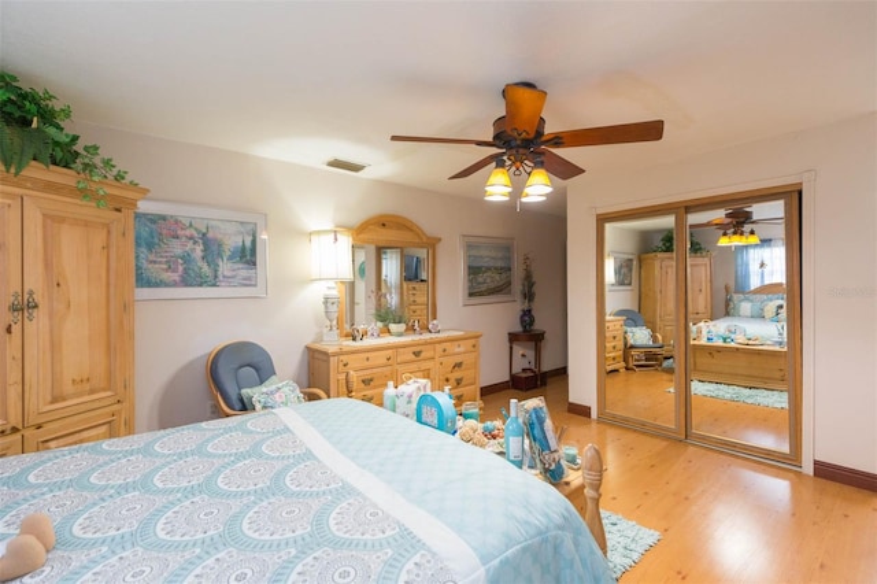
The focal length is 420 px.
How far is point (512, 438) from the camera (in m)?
1.741
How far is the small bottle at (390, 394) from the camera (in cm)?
221.1
